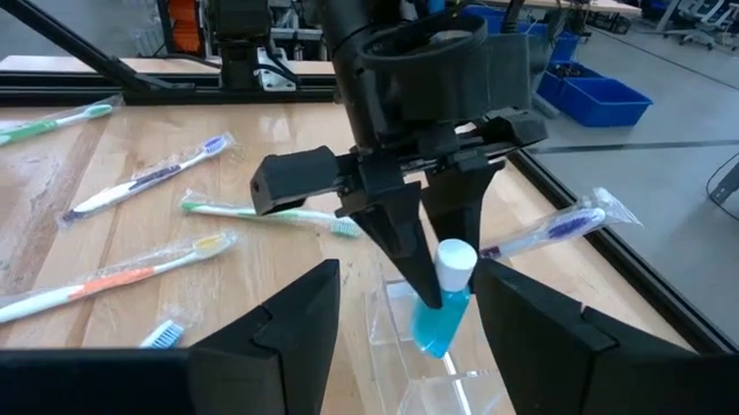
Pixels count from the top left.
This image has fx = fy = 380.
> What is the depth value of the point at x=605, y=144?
Roughly 249.6 centimeters from the viewpoint.
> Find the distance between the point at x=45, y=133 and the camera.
45.2 centimeters or so.
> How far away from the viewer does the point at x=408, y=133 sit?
That's 19.2 centimeters.
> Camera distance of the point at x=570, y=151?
The depth is 235.8 centimeters.
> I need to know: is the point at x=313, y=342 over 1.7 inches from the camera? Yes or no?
yes
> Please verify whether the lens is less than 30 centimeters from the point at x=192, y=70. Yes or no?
no
